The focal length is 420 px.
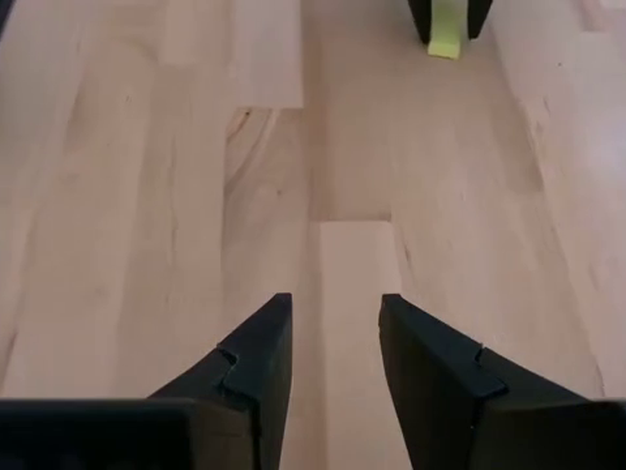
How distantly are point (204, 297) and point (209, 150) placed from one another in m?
0.086

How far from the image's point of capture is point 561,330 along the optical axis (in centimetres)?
21.5

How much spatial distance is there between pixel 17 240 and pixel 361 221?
0.176 metres

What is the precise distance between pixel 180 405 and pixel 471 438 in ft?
0.154

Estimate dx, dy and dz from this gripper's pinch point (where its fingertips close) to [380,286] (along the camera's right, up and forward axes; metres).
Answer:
(0.027, -0.006, 0.106)

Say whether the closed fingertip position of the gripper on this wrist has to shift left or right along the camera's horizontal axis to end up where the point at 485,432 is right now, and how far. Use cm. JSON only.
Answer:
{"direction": "right", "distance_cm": 1.7}

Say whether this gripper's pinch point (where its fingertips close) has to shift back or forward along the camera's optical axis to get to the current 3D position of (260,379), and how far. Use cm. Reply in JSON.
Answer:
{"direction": "back", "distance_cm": 4.6}

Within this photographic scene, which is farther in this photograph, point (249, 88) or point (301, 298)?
point (249, 88)

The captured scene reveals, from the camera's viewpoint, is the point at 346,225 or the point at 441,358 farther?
the point at 346,225

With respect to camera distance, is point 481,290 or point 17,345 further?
point 481,290

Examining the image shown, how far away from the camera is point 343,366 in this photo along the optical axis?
0.645ft

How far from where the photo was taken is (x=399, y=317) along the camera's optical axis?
0.090 metres

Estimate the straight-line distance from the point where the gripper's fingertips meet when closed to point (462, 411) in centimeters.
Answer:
4.7

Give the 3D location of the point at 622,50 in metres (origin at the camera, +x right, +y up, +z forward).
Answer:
(0.223, 0.133, 0.310)

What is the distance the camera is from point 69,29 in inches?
10.69

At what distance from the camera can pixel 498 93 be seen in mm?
281

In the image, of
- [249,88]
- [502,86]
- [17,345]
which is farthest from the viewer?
[502,86]

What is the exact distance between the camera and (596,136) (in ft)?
0.895

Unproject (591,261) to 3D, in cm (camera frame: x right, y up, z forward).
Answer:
(15.2, -1.5, 23.3)

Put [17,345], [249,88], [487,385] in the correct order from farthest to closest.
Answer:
[249,88] → [17,345] → [487,385]

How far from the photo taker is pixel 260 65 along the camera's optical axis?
27.3cm

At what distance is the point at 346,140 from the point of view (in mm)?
253

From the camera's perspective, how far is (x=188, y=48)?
0.896ft

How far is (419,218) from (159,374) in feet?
0.502

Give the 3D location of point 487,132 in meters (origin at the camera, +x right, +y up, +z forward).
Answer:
(0.108, 0.064, 0.266)

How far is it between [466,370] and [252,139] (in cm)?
20.4

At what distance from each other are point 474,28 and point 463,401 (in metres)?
0.301
